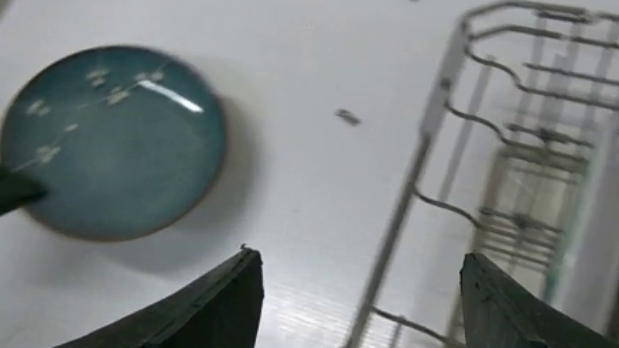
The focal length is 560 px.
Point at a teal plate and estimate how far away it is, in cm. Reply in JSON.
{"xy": [116, 126], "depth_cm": 55.9}
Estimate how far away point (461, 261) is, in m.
0.527
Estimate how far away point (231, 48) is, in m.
0.671
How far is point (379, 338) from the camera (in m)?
0.516
